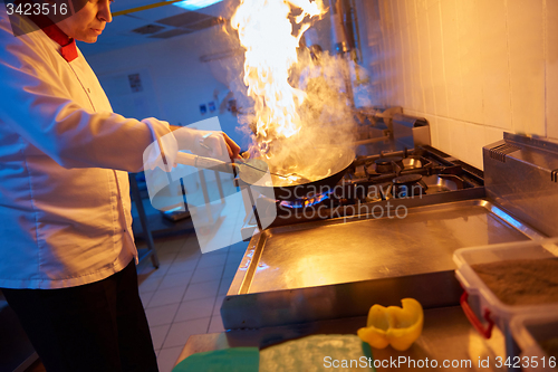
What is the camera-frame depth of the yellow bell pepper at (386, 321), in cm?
64.5
